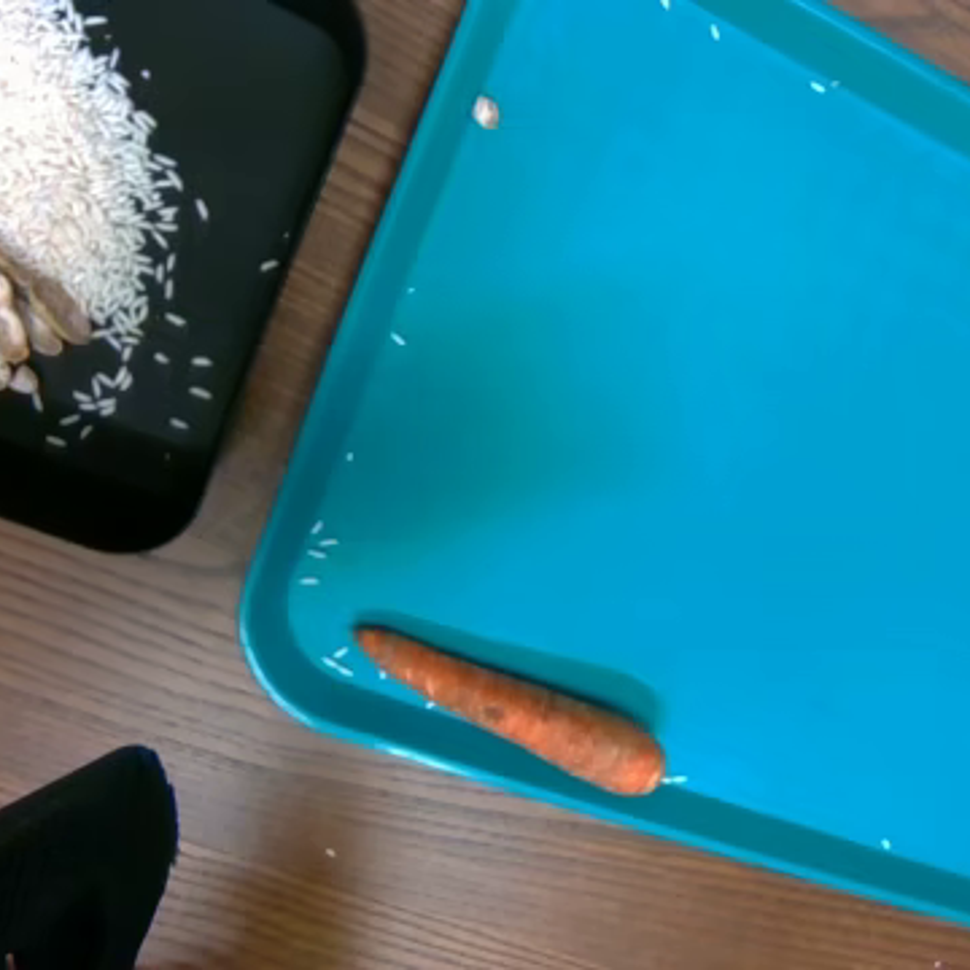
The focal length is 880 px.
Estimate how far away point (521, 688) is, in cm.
33.1
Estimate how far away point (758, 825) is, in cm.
37.6
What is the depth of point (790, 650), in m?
0.360
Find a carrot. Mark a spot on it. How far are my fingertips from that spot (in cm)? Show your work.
Where the fingertips would meet: pixel (583, 797), depth ≈ 9.5 cm
Carrot: pixel (569, 731), depth ≈ 32.7 cm
Forward = object depth - fingertip depth = 32.7 - 9.5 = 23.2 cm
Right of the fingertips ≈ -0.8 cm
Down from the fingertips ≈ 5.7 cm
Total distance = √(forward² + right² + down²) = √(23.2² + (-0.8)² + 5.7²) = 23.9 cm
